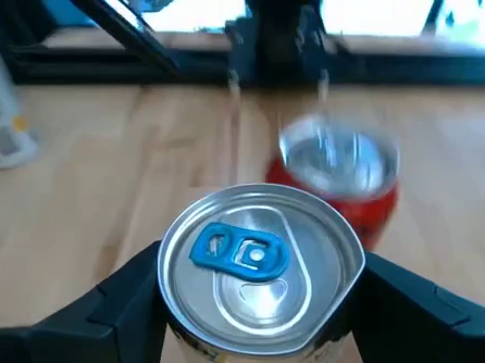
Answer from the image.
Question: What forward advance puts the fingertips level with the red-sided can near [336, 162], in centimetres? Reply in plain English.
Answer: The approach-axis offset between the TCP and the red-sided can near [336, 162] is 6.0 centimetres.

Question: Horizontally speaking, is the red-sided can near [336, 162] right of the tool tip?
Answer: Yes

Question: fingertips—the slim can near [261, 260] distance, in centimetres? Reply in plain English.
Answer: The distance separating the slim can near [261, 260] from the fingertips is 1.8 centimetres.

